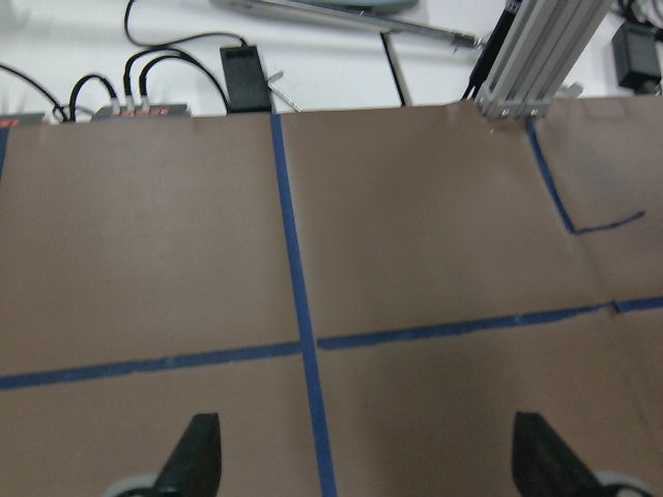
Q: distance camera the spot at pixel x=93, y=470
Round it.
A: 0.30 m.
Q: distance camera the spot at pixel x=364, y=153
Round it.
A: 0.44 m.
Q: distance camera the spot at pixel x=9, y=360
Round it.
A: 0.33 m.
